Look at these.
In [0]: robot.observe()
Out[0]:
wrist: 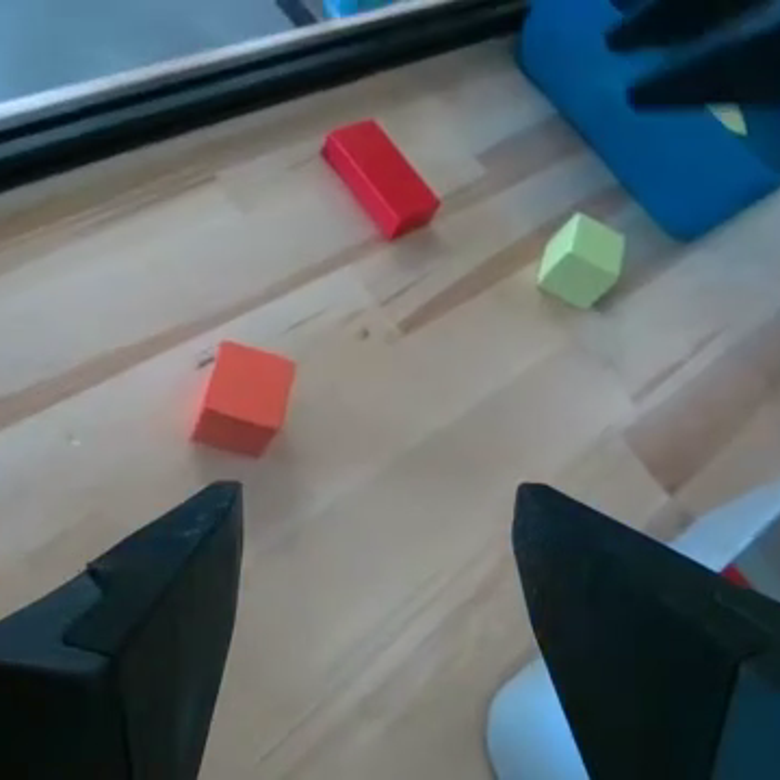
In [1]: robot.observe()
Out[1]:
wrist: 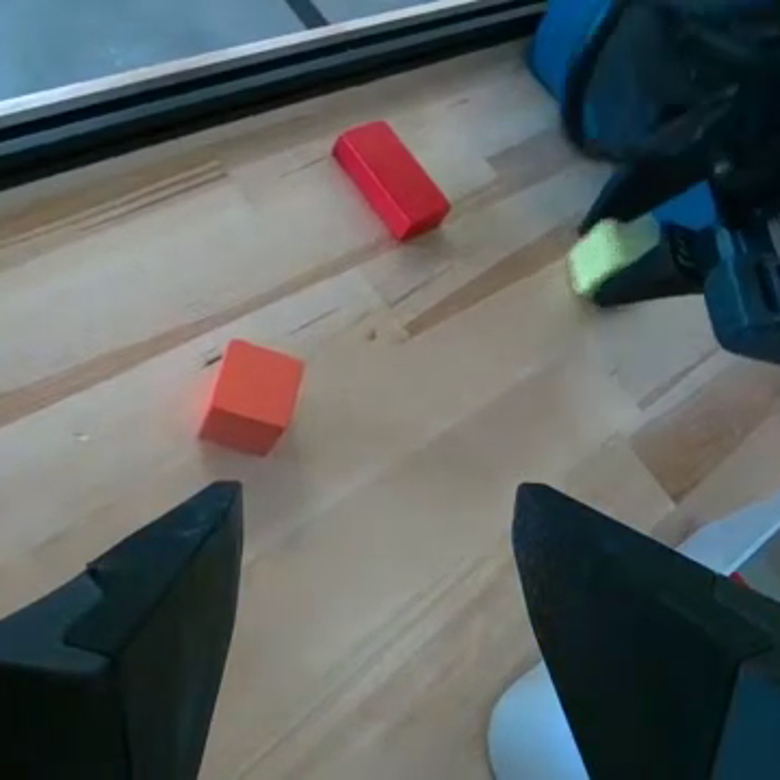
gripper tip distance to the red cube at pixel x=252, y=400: 15.1 cm.
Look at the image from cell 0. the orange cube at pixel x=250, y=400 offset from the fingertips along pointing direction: 14.3 cm.
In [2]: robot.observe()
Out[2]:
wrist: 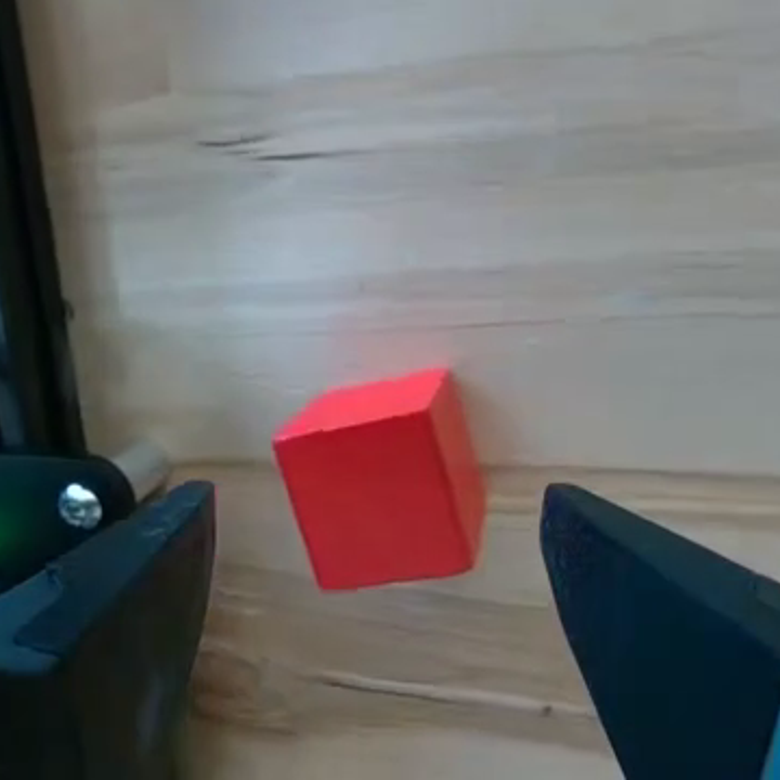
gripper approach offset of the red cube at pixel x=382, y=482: 1.2 cm.
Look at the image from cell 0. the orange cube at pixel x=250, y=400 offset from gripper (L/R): Left 3.9 cm.
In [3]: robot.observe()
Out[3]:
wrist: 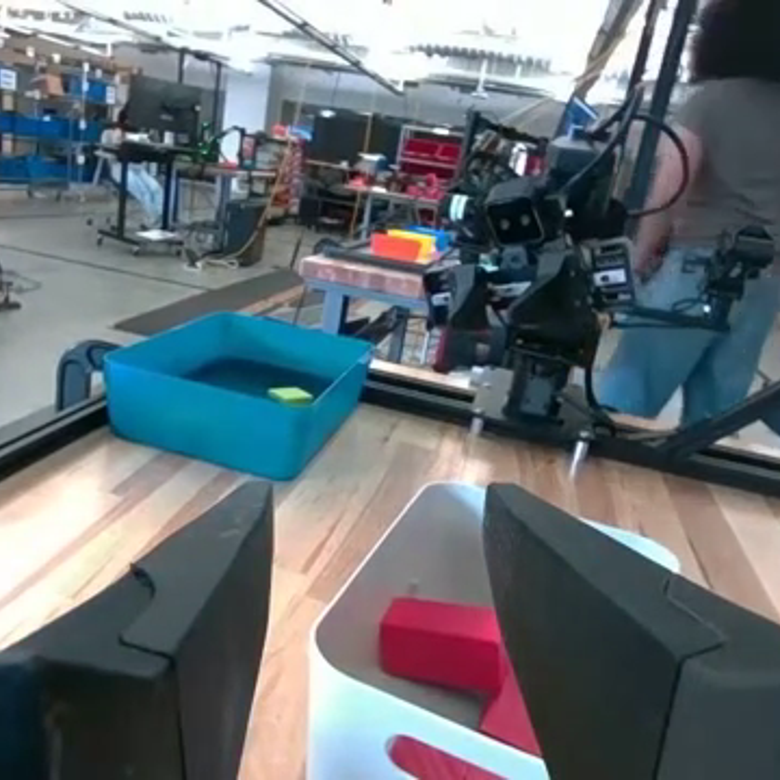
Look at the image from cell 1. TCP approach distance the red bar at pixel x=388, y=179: 26.6 cm.
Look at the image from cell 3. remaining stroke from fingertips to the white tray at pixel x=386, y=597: 21.8 cm.
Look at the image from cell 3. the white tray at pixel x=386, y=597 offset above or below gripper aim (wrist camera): Down 17.2 cm.
